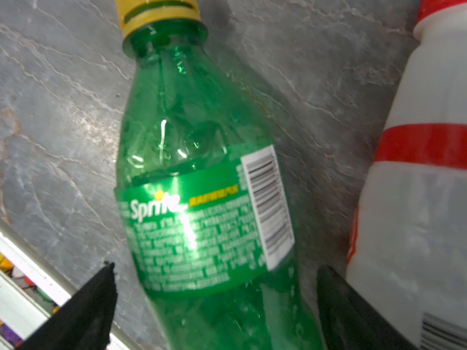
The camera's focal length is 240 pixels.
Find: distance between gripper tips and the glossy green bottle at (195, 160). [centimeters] about 5.4 cm
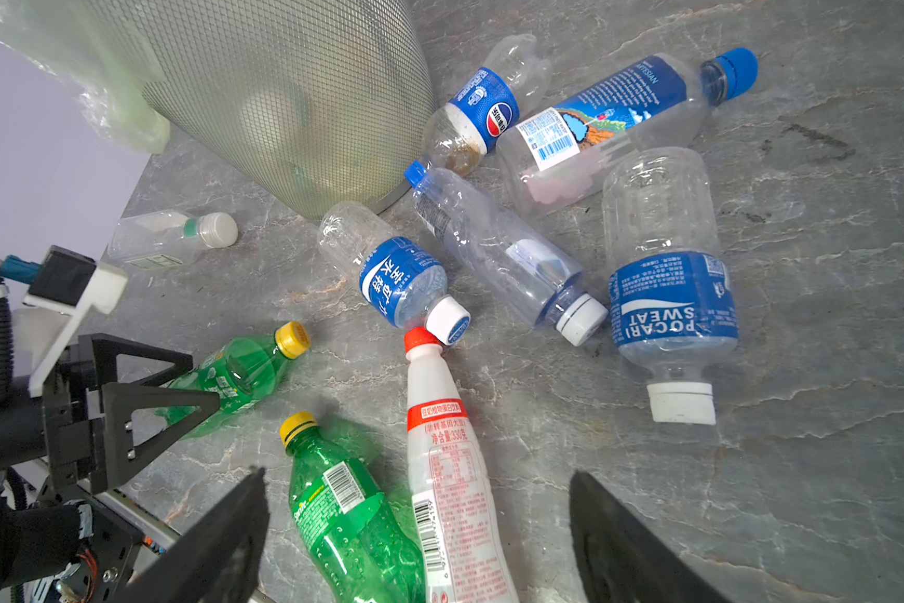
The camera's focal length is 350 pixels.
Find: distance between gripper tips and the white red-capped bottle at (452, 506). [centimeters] about 14.0 cm
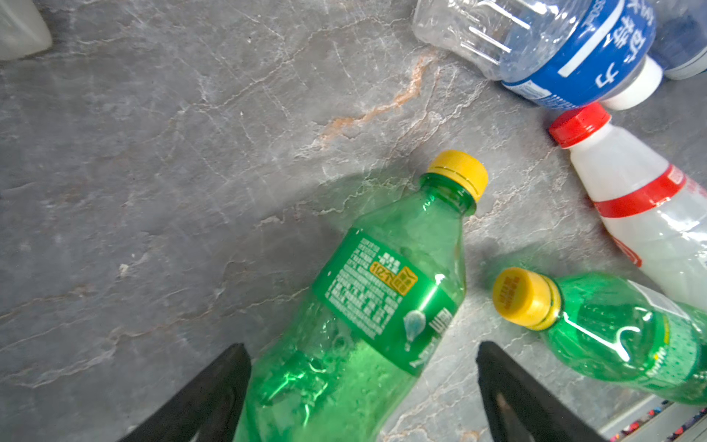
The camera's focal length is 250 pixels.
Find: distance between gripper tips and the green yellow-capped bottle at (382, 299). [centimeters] about 2.5 cm
